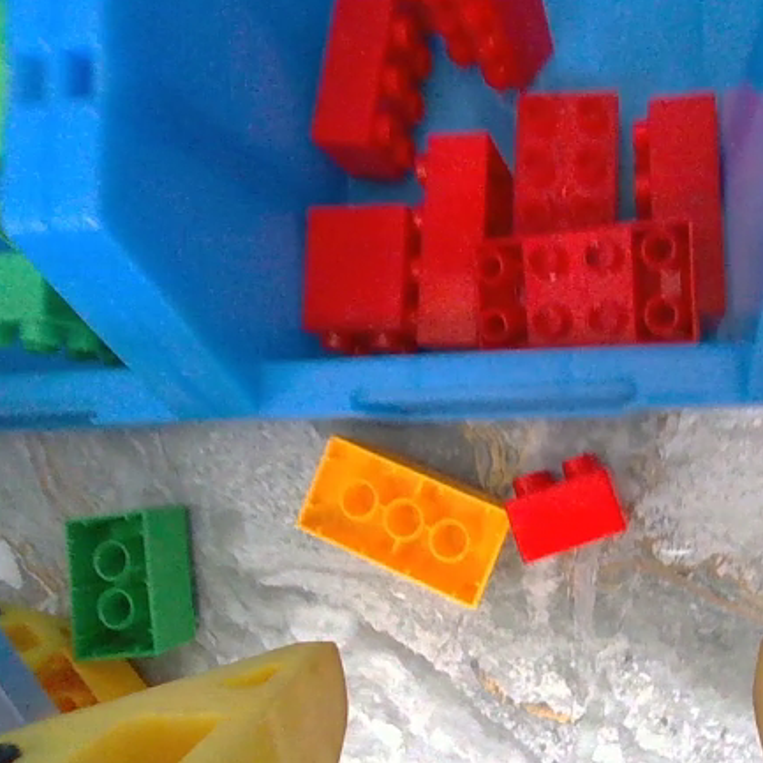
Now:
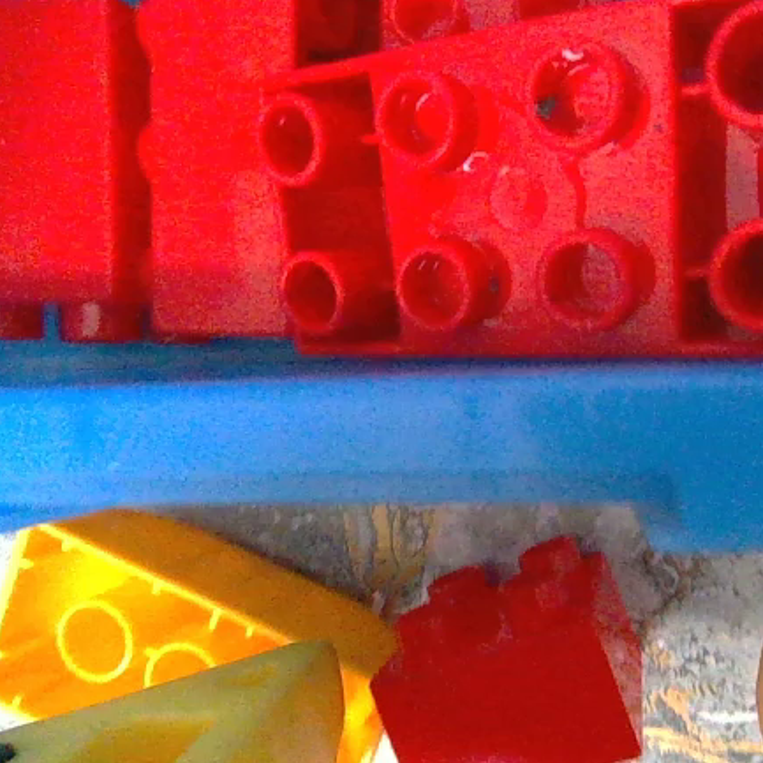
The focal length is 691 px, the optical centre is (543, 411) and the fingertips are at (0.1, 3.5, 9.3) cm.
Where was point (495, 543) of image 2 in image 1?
[553, 460]
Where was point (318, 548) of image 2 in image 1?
[461, 466]
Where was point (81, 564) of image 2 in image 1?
[355, 459]
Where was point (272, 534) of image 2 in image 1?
[435, 460]
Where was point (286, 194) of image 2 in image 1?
[483, 287]
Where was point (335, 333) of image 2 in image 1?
[503, 341]
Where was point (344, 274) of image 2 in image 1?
[508, 318]
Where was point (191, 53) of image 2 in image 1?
[439, 230]
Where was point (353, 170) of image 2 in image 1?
[512, 278]
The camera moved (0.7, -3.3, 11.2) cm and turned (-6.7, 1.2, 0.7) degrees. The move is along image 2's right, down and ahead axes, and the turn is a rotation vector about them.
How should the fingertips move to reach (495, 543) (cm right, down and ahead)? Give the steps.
Match in image 1: (553, 460)
Lens distortion: small
Corrected for the turn = (553, 460) rotated by (6.7, -1.2, -0.7) degrees = (539, 379)
Disparity in y = 379 - 543 = -164 px
Pixels from centre = 379 - 411 = -32 px
Depth = (focal length × move down - pixels from centre × move ahead) / disparity = (691 × (-3.3) - (-32) × 11.2) / (-164) = (-2280.3 - (-358.4)) / (-164) = -1921.9 / (-164) = 11.7 cm
Right of the camera = (x - centre x) × depth / focal length = (495 - 543) × 11.7 / 691 = -0.8 cm
Down from the camera = (y - centre y) × depth / focal length = (543 - 411) × 11.7 / 691 = 2.2 cm
Offset = (right, down, depth) - fingertips = (-0.8, 2.2, 11.7) - (0.1, 3.5, 9.3) = (-0.9, -1.3, 2.4) cm
Between the fingers? no
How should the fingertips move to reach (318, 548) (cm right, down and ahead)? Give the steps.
Match in image 1: (461, 466)
Lens distortion: small
Corrected for the turn = (461, 466) rotated by (6.7, -1.2, -0.7) degrees = (447, 386)
Disparity in y = 386 - 548 = -162 px
Pixels from centre = 386 - 411 = -25 px
Depth = (focal length × move down - pixels from centre × move ahead) / disparity = (691 × (-3.3) - (-25) × 11.2) / (-162) = (-2280.3 - (-280)) / (-162) = -2000.3 / (-162) = 12.3 cm
Right of the camera = (x - centre x) × depth / focal length = (318 - 543) × 12.3 / 691 = -4.0 cm
Down from the camera = (y - centre y) × depth / focal length = (548 - 411) × 12.3 / 691 = 2.4 cm
Offset = (right, down, depth) - fingertips = (-4.0, 2.4, 12.3) - (0.1, 3.5, 9.3) = (-4.1, -1.1, 3.0) cm
Between the fingers? no
